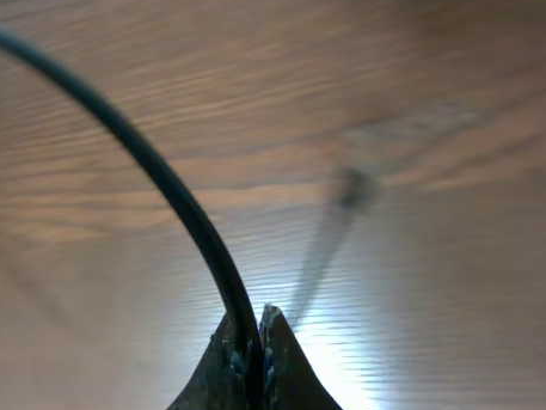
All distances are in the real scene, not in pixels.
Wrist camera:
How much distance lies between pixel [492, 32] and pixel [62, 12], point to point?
0.321 m
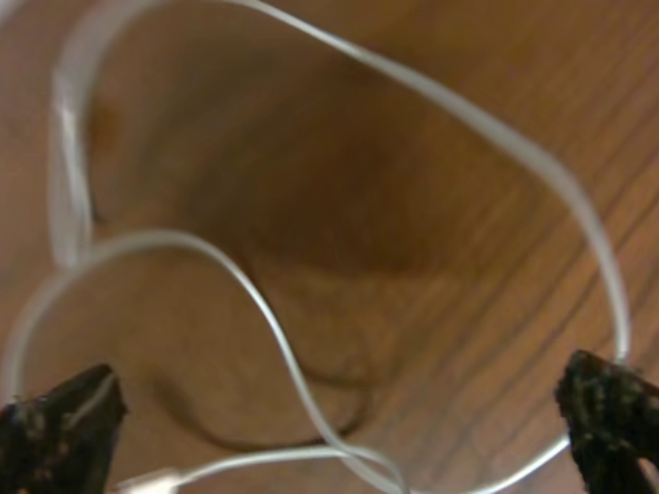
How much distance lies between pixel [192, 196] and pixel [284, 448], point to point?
0.110 m
